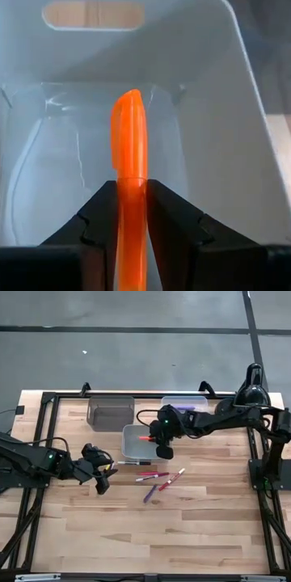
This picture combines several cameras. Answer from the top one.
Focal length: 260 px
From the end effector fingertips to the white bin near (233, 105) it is 7.4 cm.
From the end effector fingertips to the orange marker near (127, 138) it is 2.4 cm.
